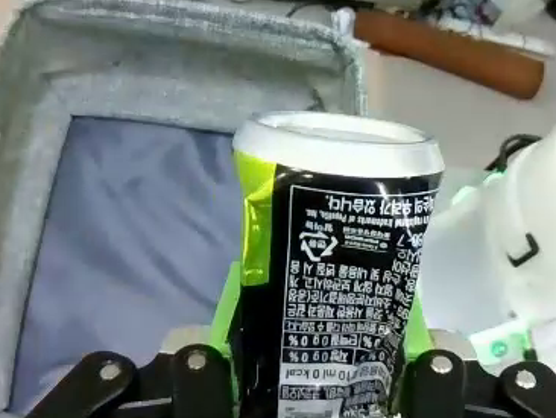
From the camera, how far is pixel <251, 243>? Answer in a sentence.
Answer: That's 11.3 centimetres.
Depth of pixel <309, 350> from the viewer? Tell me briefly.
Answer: 11.5 centimetres from the camera.
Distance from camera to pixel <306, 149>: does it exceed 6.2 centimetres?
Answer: Yep
